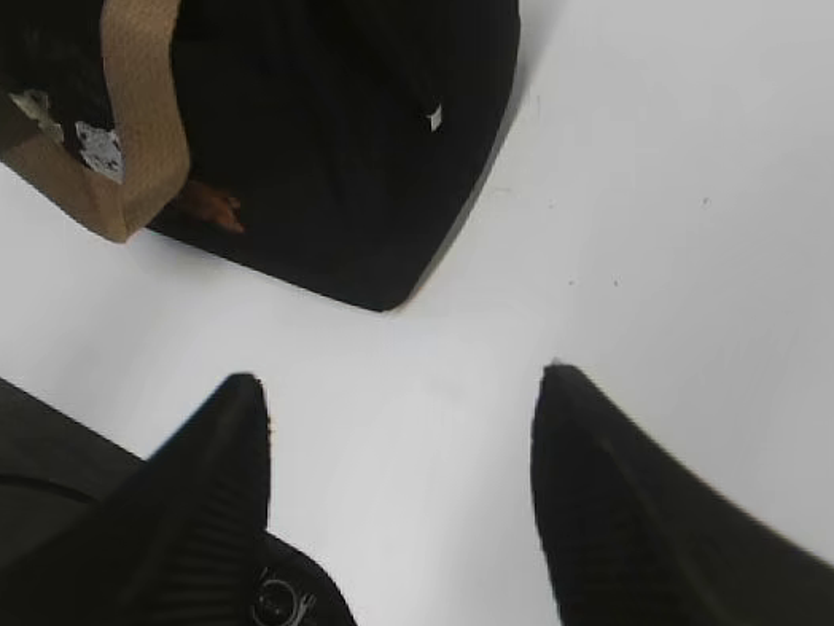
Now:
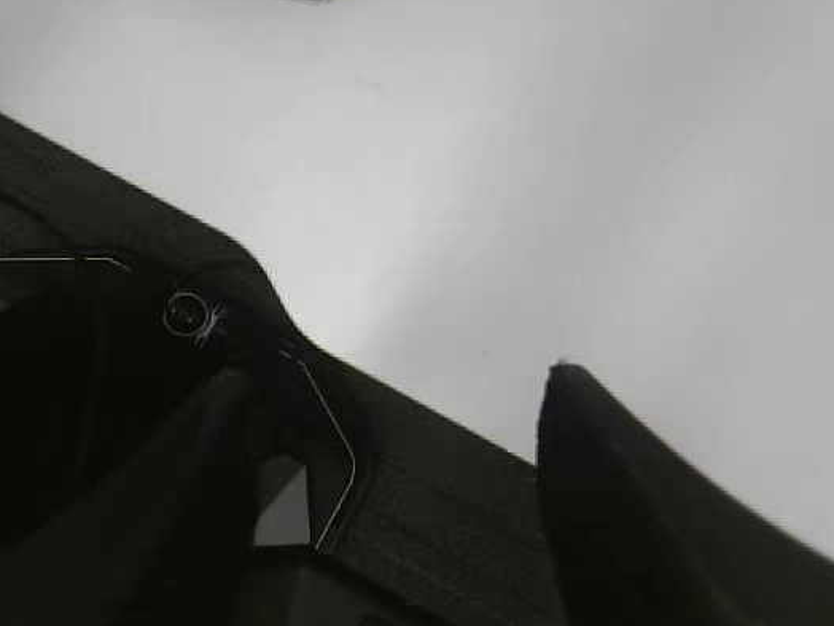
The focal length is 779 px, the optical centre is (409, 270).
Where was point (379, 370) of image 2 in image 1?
out of view
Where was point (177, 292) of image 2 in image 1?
[266, 579]
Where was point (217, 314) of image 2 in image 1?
[305, 603]
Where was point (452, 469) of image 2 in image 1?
out of view
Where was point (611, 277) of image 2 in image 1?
hidden
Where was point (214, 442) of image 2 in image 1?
on the gripper
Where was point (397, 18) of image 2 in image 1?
[467, 322]
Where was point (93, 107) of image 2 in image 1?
hidden
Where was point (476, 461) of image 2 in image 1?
out of view
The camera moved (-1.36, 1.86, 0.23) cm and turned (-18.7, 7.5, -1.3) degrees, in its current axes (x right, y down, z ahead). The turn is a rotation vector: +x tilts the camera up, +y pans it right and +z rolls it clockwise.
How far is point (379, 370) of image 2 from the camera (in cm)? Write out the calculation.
In image 1: out of view, so can't triangulate
Depth ≈ 33.0 cm
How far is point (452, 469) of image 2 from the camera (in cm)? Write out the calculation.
In image 1: out of view, so can't triangulate
Depth ≈ 101.0 cm
